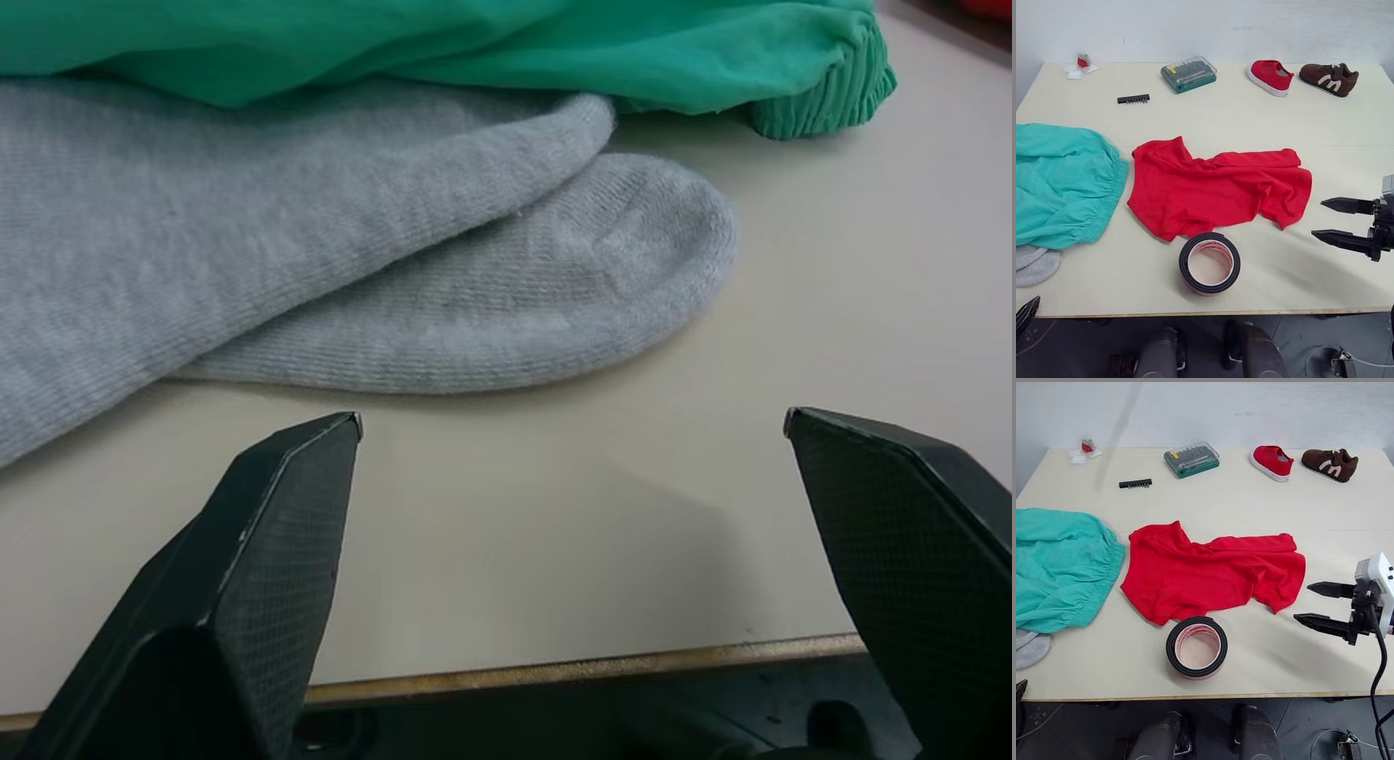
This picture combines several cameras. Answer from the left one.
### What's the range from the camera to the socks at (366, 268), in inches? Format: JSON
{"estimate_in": 4.7}

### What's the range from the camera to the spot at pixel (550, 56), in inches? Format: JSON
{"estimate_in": 5.7}

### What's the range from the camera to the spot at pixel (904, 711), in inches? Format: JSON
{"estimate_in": 2.8}

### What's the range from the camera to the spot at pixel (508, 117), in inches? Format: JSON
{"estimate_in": 5.9}

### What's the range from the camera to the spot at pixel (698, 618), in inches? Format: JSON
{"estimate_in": 4.0}

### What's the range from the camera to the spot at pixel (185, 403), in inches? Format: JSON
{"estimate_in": 4.6}

